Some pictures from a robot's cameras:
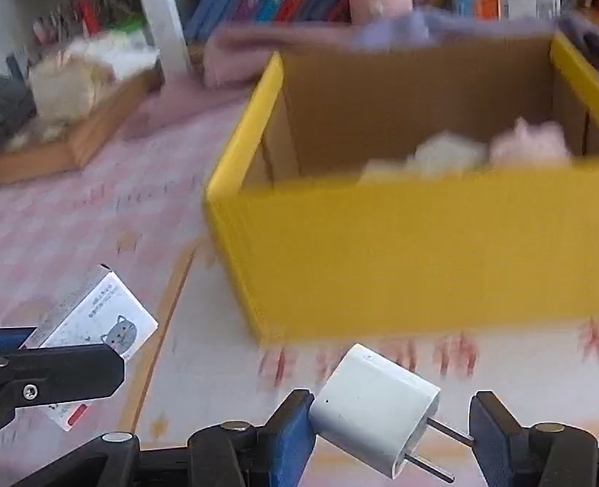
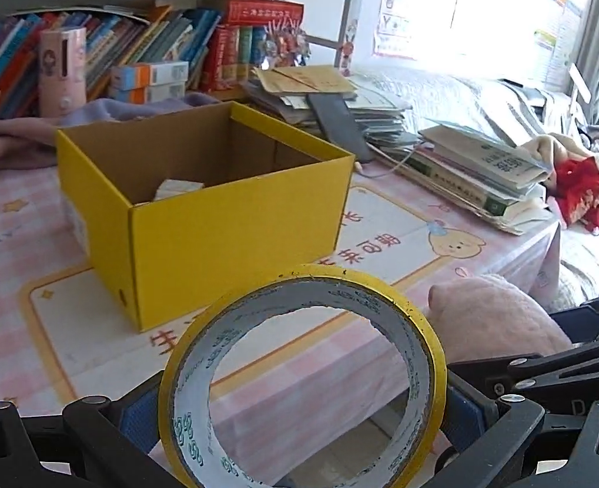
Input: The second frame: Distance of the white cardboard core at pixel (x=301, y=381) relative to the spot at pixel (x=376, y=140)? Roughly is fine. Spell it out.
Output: fifty-five centimetres
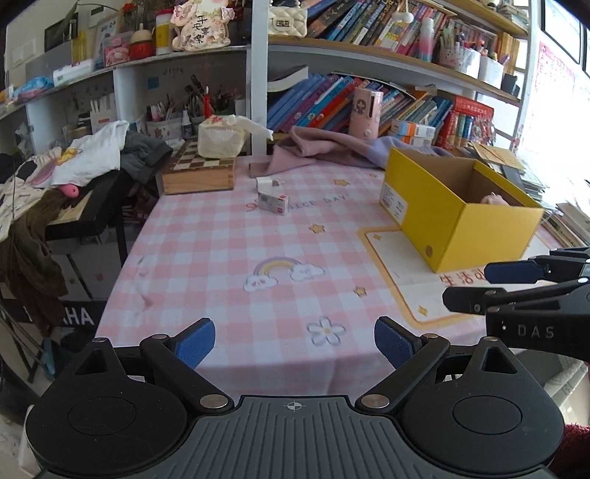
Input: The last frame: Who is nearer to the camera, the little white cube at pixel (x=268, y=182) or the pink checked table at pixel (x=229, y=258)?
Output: the pink checked table
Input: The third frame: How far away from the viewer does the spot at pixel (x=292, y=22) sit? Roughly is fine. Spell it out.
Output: fifty centimetres
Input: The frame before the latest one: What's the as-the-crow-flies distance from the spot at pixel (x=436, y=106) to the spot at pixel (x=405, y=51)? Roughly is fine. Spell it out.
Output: thirty-two centimetres
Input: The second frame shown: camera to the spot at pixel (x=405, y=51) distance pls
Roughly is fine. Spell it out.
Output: one hundred fifty-four centimetres
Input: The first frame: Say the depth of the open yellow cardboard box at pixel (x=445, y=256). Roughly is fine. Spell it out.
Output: twenty-eight centimetres
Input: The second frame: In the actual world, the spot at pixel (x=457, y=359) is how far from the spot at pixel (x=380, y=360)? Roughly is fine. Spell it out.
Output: twenty-four centimetres
